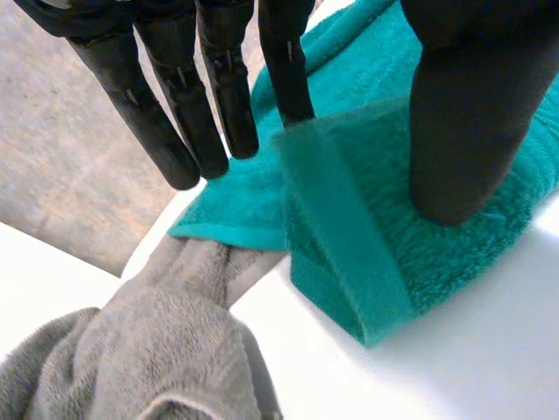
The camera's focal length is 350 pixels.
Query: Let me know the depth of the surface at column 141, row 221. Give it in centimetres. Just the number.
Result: 57
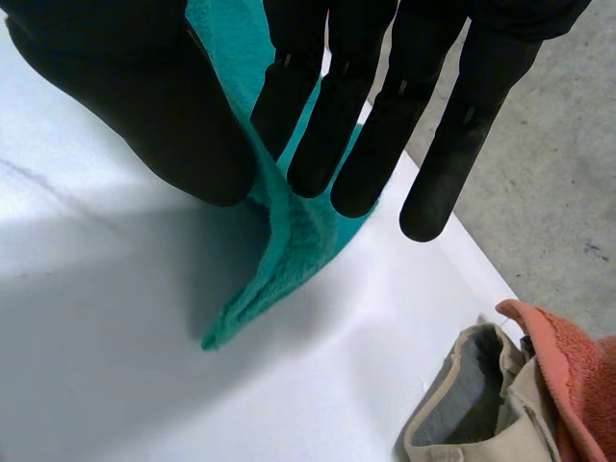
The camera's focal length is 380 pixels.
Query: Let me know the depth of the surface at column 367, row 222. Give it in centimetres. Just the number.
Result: 30
